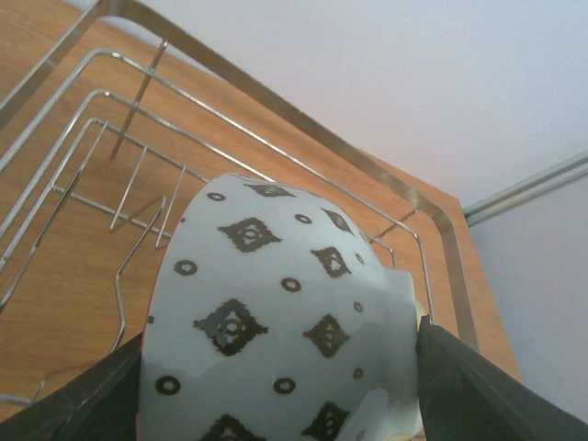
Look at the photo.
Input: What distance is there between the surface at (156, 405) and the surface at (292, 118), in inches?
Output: About 8.5 in.
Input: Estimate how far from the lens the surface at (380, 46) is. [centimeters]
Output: About 37.2 cm.
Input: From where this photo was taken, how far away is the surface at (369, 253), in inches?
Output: About 4.1 in.
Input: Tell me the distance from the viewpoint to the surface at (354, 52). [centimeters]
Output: About 37.7 cm.
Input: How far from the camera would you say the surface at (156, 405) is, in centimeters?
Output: About 7.0 cm.
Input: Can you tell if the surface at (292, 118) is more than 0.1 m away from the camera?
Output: Yes.
